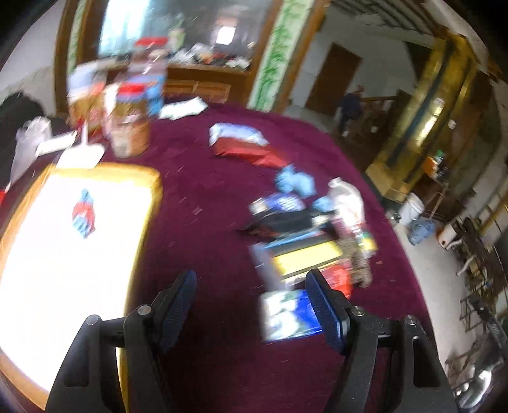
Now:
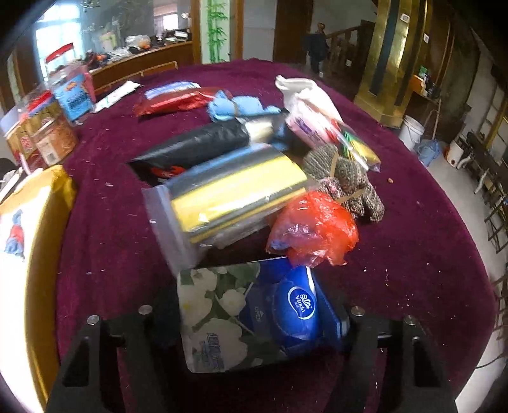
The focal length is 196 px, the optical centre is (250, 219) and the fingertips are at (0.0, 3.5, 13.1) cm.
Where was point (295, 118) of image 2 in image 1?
[336, 217]
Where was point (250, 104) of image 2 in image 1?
[306, 184]
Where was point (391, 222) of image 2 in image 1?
[373, 289]
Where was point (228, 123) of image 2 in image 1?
[302, 213]
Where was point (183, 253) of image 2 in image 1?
[276, 285]
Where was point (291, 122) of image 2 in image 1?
[333, 218]
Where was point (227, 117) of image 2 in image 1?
[287, 189]
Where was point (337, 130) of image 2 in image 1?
[358, 231]
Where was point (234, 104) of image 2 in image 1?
[295, 181]
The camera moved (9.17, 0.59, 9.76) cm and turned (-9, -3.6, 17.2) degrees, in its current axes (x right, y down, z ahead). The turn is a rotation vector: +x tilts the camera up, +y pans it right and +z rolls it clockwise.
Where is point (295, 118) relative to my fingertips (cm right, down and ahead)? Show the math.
Match in image 1: (336, 217)
Lens distortion: too large to triangulate
Estimated depth ≈ 15.4 cm
Right of the camera ≈ 4.0 cm
Down from the camera ≈ -8.9 cm
From the fingertips = (right, down, depth) - fingertips = (4.0, -8.9, 15.4) - (0.0, 3.5, 13.1) = (4.0, -12.4, 2.3) cm
Would closing now pinch that exact spot? no
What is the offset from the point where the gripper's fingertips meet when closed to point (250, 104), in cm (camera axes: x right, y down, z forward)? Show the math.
Match in image 1: (306, 184)
Lens distortion: large, but it has little effect on this depth
Corrected for the turn = (306, 184) rotated by (9, 3.6, -17.2) degrees = (304, 132)
Parallax in x = 304 - 250 = 54 px
Pixels from centre = 304 - 250 = 54 px
Depth = (focal length · move right - pixels from centre · move ahead) / parallax = (196 · 9.17 - 54 · 9.76) / 54 = (1797.32 - 527.04) / 54 = 1270.28 / 54 = 23.5 cm
Right of the camera ≈ 0.0 cm
Down from the camera ≈ -15.6 cm
From the fingertips = (right, down, depth) - fingertips = (0.0, -15.6, 23.5) - (0.0, 3.5, 13.1) = (0.0, -19.1, 10.4) cm
Would closing now pinch that exact spot? no
